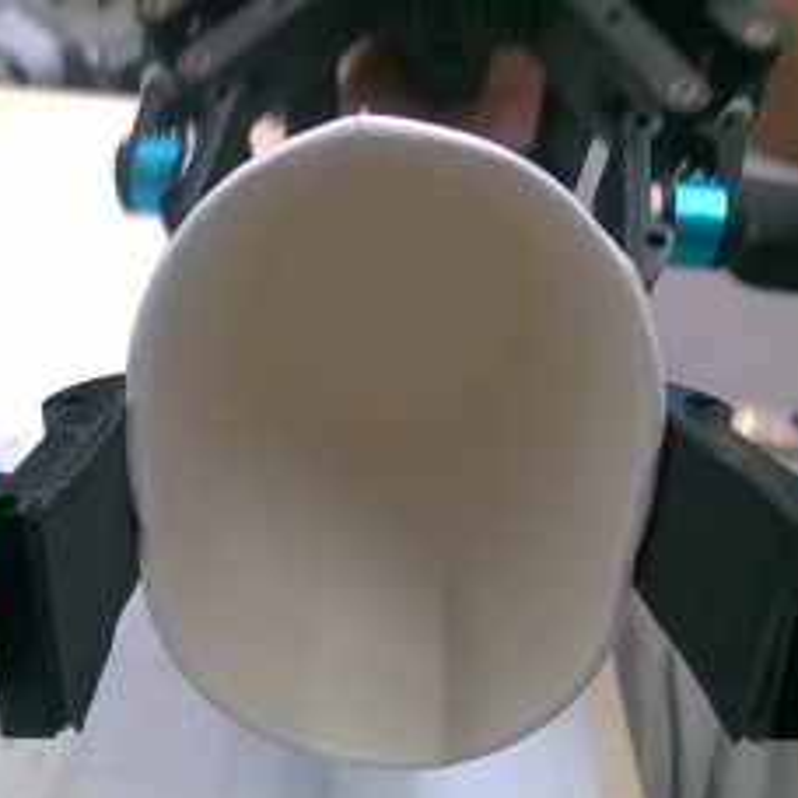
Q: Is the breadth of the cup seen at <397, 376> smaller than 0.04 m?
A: No.
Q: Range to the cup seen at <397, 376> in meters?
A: Approximately 0.130 m.
